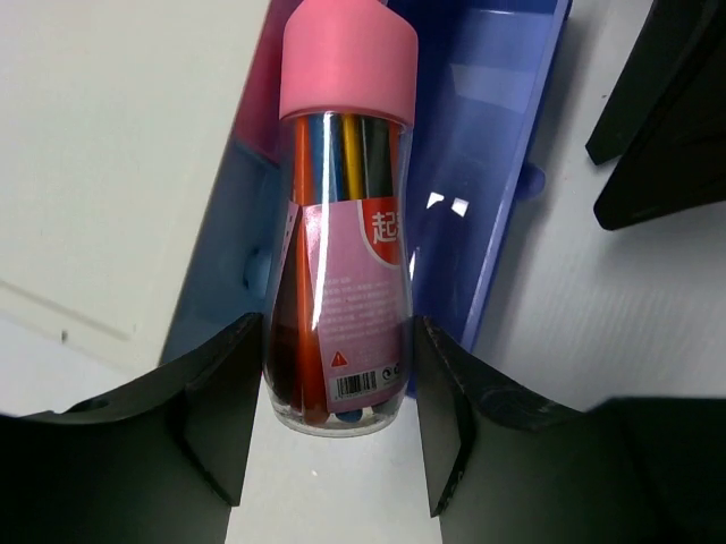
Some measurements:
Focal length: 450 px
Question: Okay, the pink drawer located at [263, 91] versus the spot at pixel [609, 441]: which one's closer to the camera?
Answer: The spot at pixel [609, 441]

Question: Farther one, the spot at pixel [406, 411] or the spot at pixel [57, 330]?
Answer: The spot at pixel [406, 411]

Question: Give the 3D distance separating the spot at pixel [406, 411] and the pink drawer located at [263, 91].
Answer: Roughly 19.7cm

